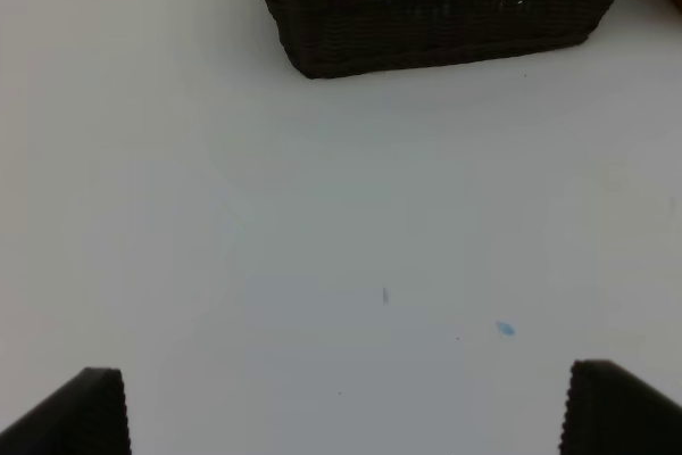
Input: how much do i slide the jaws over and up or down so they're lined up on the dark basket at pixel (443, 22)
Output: right by 8.6 cm, up by 1.0 cm
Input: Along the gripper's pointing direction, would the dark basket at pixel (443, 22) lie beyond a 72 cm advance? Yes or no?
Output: no
